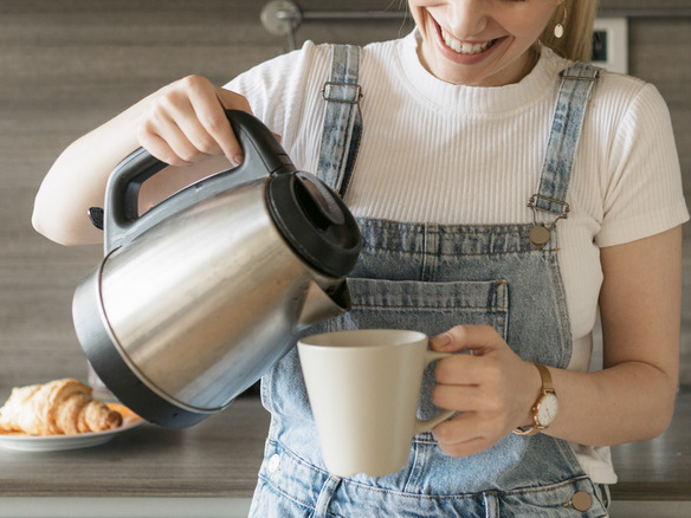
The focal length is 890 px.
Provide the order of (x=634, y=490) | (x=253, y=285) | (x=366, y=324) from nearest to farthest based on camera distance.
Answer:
(x=253, y=285) < (x=366, y=324) < (x=634, y=490)

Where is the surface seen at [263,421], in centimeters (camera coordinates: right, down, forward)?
(-13, 25, 137)

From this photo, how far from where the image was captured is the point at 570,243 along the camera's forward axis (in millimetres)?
889

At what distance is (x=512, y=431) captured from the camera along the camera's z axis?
821mm

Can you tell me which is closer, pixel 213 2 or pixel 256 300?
pixel 256 300

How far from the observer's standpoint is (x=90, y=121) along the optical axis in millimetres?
1609

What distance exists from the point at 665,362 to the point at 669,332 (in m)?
0.03

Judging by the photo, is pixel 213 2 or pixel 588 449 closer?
pixel 588 449

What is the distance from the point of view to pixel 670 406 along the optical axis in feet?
2.91

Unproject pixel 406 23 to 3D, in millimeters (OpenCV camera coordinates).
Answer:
(105, -410, 1557)

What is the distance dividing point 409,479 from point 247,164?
1.23ft

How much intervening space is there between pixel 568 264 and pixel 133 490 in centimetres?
59

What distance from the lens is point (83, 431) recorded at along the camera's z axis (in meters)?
1.22

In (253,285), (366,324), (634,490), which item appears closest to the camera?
(253,285)

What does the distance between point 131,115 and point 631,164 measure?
0.48 metres

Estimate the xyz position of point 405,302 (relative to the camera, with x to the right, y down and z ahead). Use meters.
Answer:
(0.06, 0.04, 0.87)

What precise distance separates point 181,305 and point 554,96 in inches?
19.1

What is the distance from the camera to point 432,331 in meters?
0.87

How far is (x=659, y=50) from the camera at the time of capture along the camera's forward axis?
5.18 ft

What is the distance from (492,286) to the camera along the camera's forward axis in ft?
2.89

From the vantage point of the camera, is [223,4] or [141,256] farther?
[223,4]

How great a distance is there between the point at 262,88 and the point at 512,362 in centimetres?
39

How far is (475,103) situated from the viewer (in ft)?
3.04
